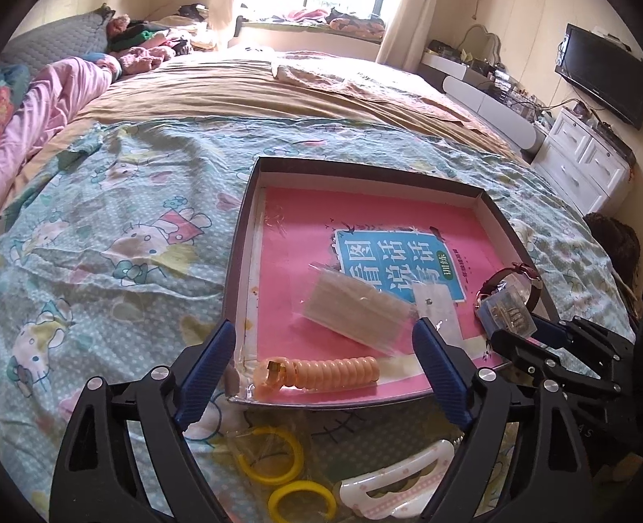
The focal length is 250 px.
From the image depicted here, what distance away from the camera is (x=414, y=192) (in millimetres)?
294

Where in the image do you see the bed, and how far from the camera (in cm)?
[116,224], 20.4 cm

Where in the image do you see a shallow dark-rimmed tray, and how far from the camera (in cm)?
(480,194), 30.0 cm

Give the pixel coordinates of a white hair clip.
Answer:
[399, 478]

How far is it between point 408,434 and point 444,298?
0.116m

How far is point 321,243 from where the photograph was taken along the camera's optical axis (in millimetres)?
230

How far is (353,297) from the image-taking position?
0.579 feet

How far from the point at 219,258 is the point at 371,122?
41.1cm

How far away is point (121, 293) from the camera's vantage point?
156 mm

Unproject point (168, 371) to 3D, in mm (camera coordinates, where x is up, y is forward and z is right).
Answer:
(-37, 68, -51)

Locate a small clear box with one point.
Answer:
(506, 313)

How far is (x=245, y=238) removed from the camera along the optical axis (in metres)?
0.193

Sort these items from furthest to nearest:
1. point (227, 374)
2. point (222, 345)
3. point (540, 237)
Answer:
point (540, 237), point (227, 374), point (222, 345)

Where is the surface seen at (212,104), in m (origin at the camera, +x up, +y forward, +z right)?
(0.339, 0.439, -0.237)

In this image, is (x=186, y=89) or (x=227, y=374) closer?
(x=227, y=374)

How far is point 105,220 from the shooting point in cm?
20.3

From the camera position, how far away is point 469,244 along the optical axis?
0.266m

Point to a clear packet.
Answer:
(355,309)

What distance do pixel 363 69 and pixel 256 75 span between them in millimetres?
621

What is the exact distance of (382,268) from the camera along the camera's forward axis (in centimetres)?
21.9

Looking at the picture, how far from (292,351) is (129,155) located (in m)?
0.379

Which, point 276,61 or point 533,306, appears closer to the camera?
point 533,306

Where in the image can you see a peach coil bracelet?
[335, 371]
